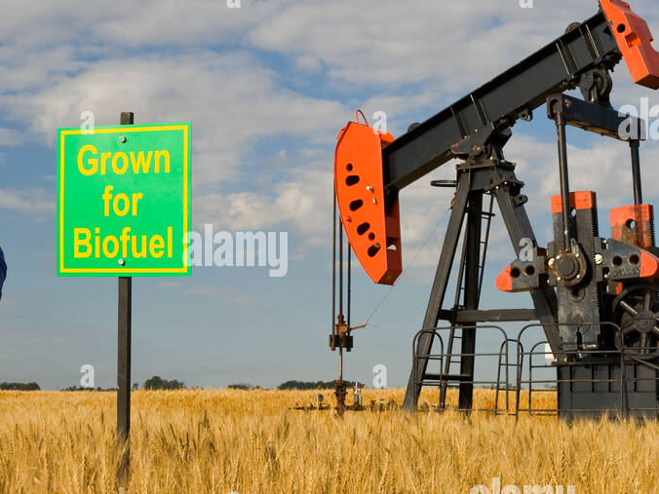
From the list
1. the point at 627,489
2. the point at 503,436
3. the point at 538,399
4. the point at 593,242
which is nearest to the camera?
the point at 627,489

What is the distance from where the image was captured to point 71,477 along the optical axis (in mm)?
3252

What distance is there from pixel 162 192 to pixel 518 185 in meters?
7.81

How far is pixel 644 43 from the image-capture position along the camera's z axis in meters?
11.6

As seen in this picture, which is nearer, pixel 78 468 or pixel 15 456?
pixel 78 468

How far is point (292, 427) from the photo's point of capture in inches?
319

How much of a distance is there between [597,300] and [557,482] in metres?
6.94

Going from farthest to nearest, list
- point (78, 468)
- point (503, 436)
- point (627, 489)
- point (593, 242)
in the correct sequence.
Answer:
point (593, 242) → point (503, 436) → point (627, 489) → point (78, 468)

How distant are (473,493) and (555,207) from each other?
8192mm

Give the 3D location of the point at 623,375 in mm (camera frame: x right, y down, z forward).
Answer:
(3604, 1606, 10715)

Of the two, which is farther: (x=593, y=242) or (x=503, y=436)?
(x=593, y=242)

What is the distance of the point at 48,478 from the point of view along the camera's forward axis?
392cm

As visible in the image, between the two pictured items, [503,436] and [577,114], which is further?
[577,114]

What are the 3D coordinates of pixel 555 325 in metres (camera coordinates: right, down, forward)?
(3.02, 1.08, 11.66)

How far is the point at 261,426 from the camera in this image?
25.5 ft

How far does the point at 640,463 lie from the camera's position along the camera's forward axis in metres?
5.21

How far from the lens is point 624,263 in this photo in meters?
11.2

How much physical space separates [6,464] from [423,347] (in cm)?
771

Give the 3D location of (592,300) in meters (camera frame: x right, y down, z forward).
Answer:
(3.40, 0.72, 11.34)

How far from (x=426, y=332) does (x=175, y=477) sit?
810 centimetres

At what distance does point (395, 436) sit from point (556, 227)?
581 cm

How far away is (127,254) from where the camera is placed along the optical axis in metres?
5.56

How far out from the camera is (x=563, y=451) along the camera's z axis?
19.4 feet
